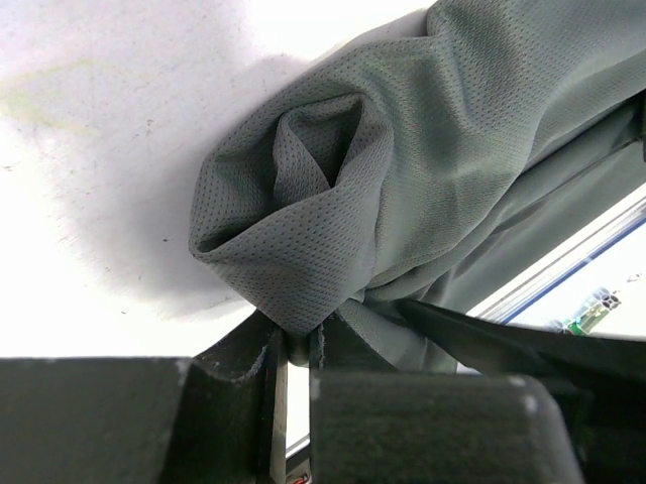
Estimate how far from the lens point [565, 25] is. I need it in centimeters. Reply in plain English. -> Around 10 centimetres.
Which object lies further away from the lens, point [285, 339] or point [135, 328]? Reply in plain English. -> Point [135, 328], it's more distant.
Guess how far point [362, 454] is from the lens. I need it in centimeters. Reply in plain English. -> Looks like 3 centimetres.
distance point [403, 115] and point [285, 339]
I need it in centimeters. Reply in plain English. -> Approximately 7 centimetres.
